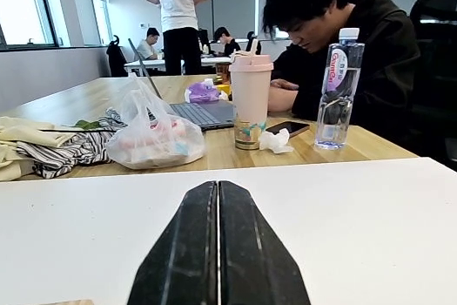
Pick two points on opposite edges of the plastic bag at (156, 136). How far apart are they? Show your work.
Actual size ≈ 16.1 cm
Opposite edges: (121, 117), (198, 158)
Apparent size = √((198 − 121)² + (158 − 117)²) = 87 px
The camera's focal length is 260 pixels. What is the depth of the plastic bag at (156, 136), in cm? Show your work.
Distance = focal length × actual size ÷ apparent size = 260 × 16.1 ÷ 87 = 48.1 cm
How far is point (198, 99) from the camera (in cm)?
102.8
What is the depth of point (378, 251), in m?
0.269
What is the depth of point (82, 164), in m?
0.516
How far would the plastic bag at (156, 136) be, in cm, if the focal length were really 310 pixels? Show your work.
Distance = focal length × actual size ÷ apparent size = 310 × 16.1 ÷ 87 = 57.4 cm
